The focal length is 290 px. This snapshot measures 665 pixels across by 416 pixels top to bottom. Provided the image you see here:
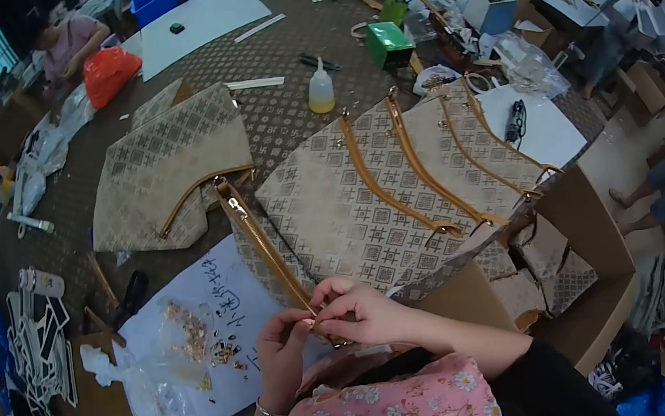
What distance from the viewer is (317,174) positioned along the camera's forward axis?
0.55 metres

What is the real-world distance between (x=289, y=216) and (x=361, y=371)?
30.2 cm

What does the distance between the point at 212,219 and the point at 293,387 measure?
455mm

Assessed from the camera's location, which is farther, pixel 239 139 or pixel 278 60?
pixel 278 60

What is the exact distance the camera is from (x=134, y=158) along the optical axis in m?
0.48

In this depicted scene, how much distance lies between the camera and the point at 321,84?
665 mm

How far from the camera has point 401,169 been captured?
0.50 m

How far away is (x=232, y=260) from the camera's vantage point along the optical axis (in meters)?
0.61

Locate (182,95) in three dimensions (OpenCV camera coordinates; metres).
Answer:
(-0.400, -0.300, 0.640)

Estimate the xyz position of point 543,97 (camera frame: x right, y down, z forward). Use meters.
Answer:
(0.728, -0.420, 0.763)

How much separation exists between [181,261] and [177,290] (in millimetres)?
70

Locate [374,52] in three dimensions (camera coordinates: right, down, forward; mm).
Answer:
(121, -506, 822)

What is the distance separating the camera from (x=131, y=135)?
452mm

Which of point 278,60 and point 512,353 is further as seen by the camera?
point 278,60

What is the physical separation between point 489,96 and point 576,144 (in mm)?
389

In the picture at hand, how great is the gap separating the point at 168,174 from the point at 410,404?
23.54 inches

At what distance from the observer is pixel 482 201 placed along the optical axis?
0.51 m

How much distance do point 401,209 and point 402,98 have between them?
44.7cm

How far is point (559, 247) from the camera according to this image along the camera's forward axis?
1.09 m

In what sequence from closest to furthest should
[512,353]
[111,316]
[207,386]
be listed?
[512,353], [207,386], [111,316]

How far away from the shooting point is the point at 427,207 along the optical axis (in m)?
0.47

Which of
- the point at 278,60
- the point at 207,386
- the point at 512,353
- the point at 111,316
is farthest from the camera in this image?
the point at 278,60

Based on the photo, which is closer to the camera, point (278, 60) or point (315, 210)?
point (315, 210)
